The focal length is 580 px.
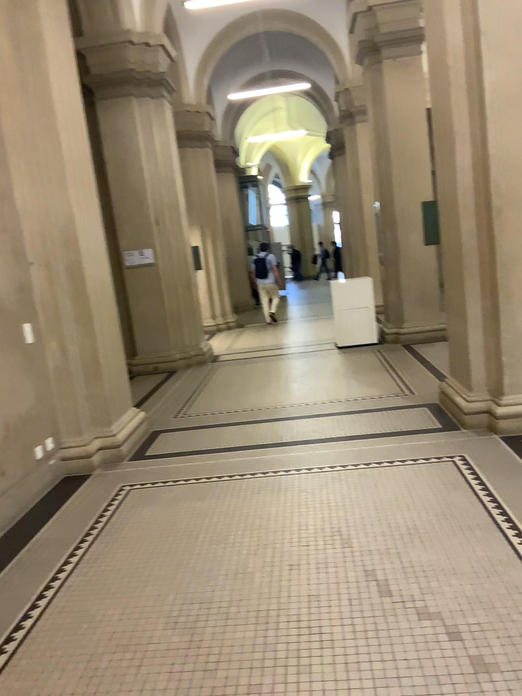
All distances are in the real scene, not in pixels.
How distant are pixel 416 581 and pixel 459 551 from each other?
336 millimetres

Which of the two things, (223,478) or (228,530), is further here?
(223,478)

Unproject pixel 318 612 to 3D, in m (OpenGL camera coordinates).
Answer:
(0.25, -1.16, -2.48)

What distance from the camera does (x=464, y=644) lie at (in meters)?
2.18

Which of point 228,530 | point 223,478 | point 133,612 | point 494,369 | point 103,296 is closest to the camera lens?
point 133,612

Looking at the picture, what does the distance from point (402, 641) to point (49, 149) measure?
4076 millimetres

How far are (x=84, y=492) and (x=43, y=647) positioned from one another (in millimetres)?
1726

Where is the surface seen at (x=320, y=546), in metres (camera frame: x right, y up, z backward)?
(0.32, -1.07, -3.01)

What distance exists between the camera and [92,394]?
15.7ft

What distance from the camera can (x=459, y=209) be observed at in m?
4.34

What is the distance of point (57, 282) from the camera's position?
4.51 m

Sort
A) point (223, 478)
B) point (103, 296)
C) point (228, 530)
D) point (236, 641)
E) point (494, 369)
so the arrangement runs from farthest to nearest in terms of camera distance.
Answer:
point (103, 296) > point (494, 369) > point (223, 478) > point (228, 530) > point (236, 641)

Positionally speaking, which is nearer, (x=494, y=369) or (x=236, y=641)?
(x=236, y=641)

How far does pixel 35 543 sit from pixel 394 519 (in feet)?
6.84

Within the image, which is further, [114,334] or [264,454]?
[114,334]

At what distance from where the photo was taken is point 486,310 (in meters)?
4.39

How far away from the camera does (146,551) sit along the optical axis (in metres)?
3.16

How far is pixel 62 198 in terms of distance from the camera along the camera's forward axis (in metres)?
4.55

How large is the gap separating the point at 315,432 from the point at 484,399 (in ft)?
4.43

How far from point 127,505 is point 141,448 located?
3.77 ft

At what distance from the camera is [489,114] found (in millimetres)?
4066

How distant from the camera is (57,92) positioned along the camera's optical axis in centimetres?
458

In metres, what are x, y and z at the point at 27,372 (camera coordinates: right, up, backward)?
(-1.66, -0.23, -4.15)
